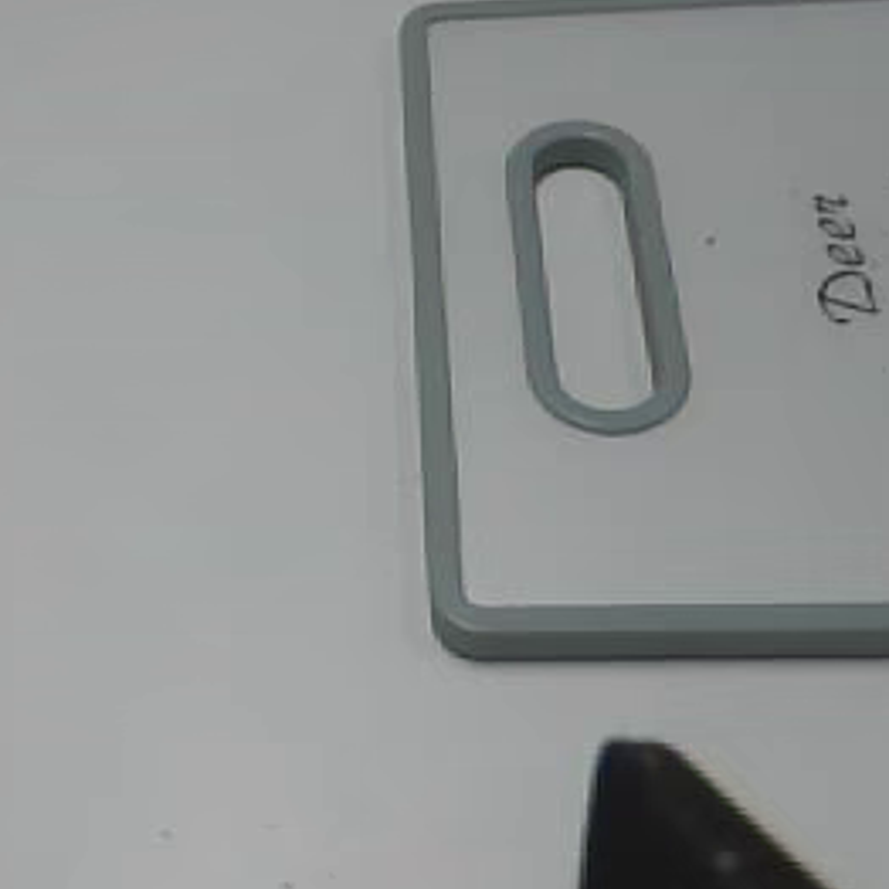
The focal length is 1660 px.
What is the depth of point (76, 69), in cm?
52.2
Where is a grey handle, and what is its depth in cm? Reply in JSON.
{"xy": [558, 147], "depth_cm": 47.4}
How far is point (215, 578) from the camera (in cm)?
39.8
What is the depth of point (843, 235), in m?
0.443
